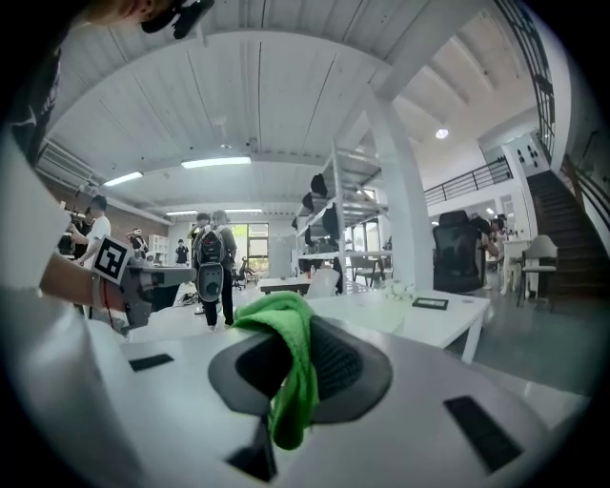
- What's the difference between how far the surface at 235,173 is and how far the surface at 380,291 is from the camera in m? Reply in plain English.
- 1.91 metres more distance.
- What's the difference between how far the surface at 256,139 is and how far the surface at 353,172 is from the camera in m? Reply in plain English.
- 0.56 metres more distance.
- What's the difference between how far the surface at 173,236 is and how far the surface at 387,174 is from the camera in m? Reply in plain English.
- 3.20 metres more distance.
- How far does the camera sit from the surface at 258,202 in m? Reply in plain English.
- It's 3.95 metres away.
- Between the surface at 387,174 and the surface at 380,291, how far is it in m? Reply in plain English.
- Close to 0.94 metres.
